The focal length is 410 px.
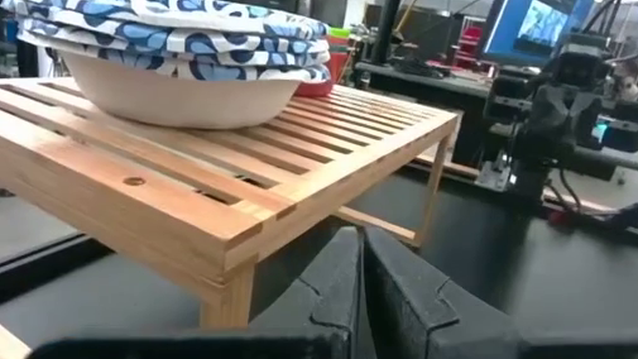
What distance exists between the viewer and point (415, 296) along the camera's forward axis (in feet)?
0.22

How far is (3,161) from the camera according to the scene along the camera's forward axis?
19.0 centimetres

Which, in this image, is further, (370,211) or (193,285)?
(370,211)

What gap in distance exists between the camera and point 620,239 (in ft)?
2.12

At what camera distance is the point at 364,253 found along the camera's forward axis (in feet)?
0.30

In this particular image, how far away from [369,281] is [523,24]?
3.696ft

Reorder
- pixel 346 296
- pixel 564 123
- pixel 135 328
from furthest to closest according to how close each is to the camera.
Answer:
pixel 564 123 → pixel 135 328 → pixel 346 296

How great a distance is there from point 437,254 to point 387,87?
834 millimetres

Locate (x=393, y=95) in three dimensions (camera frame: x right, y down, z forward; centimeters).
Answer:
(23.0, -25.9, 125.7)

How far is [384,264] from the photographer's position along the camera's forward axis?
0.08 m

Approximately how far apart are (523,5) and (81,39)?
1052mm

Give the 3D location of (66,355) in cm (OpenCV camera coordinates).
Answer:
(-2.2, 1.5, 3.6)

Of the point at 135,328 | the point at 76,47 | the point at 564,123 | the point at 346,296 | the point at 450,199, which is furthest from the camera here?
the point at 450,199

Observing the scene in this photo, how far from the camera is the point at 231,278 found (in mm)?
148

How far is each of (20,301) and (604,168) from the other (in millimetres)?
1162

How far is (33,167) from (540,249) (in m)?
0.59

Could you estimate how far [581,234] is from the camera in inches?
25.38

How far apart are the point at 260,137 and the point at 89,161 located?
100 millimetres

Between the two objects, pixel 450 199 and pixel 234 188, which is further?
pixel 450 199

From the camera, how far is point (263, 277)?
429mm

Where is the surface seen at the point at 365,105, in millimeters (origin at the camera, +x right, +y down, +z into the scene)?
(49, -77, 425)

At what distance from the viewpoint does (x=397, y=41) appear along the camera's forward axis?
132.7 cm

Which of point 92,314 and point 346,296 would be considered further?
point 92,314
